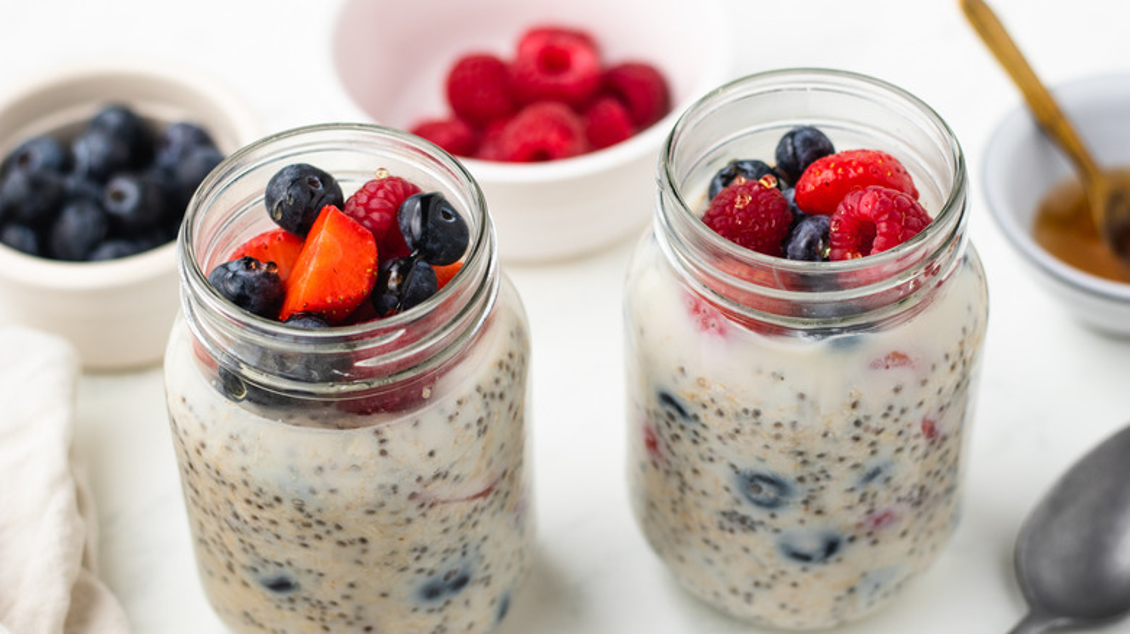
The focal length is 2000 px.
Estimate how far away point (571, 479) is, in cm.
56.0
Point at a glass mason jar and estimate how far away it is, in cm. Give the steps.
Pixel: (803, 369)
Opposite edges: (785, 626), (820, 70)
Apparent size = sqrt((820 - 785)^2 + (626 - 70)^2) = 557 px
Physical size: about 12.9 cm
Distance = focal length * physical size / apparent size = 2000 * 12.9 / 557 = 46.3 cm
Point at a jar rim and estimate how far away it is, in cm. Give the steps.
Pixel: (360, 335)
Opposite edges: (177, 242), (496, 285)
Apparent size = sqrt((496 - 177)^2 + (285 - 242)^2) = 322 px
Physical size: about 6.9 cm
Distance = focal length * physical size / apparent size = 2000 * 6.9 / 322 = 42.9 cm
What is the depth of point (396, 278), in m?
0.44
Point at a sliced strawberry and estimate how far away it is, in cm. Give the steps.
Pixel: (849, 178)
Opposite edges: (796, 190), (906, 168)
Apparent size = sqrt((906 - 796)^2 + (190 - 168)^2) = 112 px
Physical size: about 2.5 cm
Distance = focal length * physical size / apparent size = 2000 * 2.5 / 112 = 44.6 cm
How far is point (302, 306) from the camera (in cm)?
43.2
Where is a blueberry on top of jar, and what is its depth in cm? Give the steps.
Pixel: (300, 196)
Opposite edges: (267, 210), (336, 181)
Apparent size = sqrt((336 - 267)^2 + (210 - 181)^2) = 75 px
Physical size: about 1.7 cm
Distance = focal length * physical size / apparent size = 2000 * 1.7 / 75 = 45.3 cm
